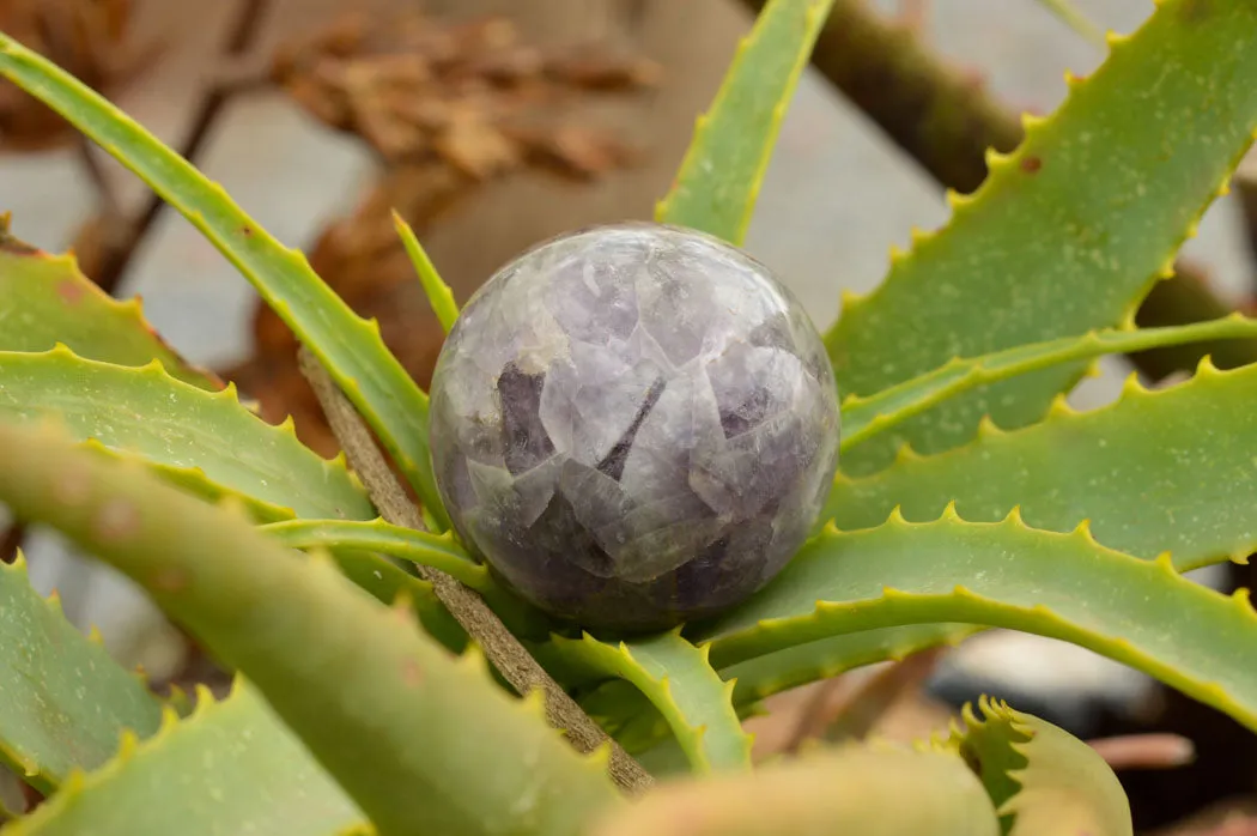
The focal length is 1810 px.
distance camera the crystal ball
Answer in centimeters.
Around 25.2 centimetres.

distance camera the brown twig at (x=456, y=591)
Answer in centimeters.
Around 27.7 centimetres.

distance camera pixel (x=1086, y=168)
Answer in centimeters.
Around 30.9 centimetres.

distance camera pixel (x=212, y=609)
Answer in centimeters.
Around 19.7 centimetres.

distance camera pixel (x=1044, y=567)
Answer in centimeters.
Around 25.3 centimetres.

distance camera pixel (x=649, y=472)
Answer in centimeters.
Around 25.3 centimetres.

